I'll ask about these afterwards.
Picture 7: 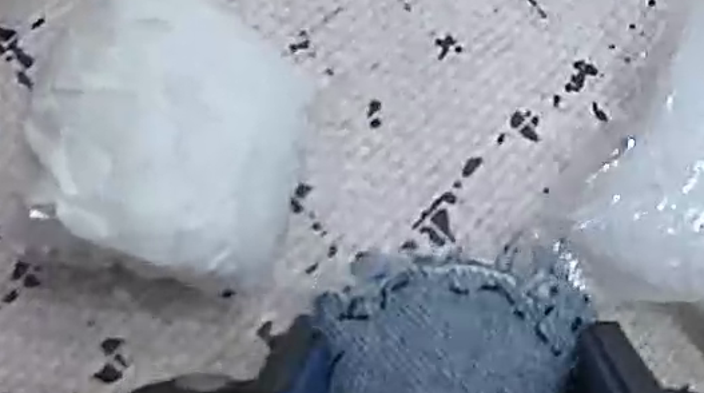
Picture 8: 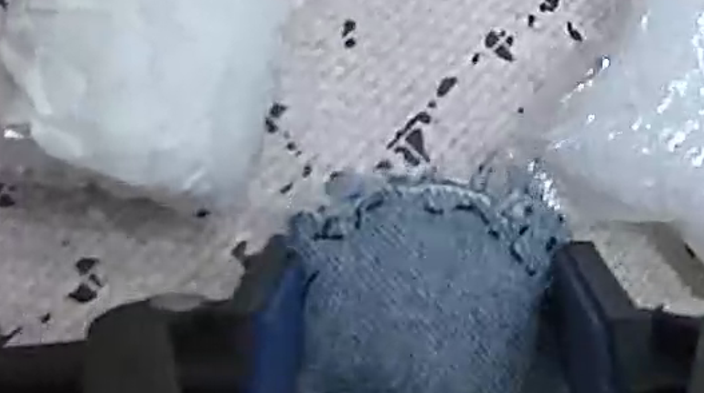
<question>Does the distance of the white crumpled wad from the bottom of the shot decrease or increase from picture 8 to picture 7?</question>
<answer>decrease</answer>
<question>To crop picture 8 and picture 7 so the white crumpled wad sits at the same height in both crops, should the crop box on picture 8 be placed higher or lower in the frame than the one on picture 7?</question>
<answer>higher</answer>
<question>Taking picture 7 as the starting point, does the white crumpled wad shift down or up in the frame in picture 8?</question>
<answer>up</answer>
